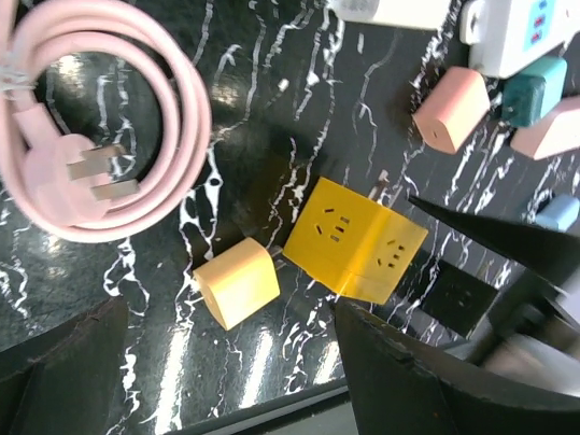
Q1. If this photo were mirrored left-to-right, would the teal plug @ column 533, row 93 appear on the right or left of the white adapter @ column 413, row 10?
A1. left

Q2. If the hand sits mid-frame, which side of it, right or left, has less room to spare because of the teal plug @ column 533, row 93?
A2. right

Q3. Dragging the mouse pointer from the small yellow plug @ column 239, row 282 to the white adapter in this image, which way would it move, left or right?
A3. right

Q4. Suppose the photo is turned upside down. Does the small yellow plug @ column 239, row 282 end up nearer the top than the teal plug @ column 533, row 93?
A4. yes

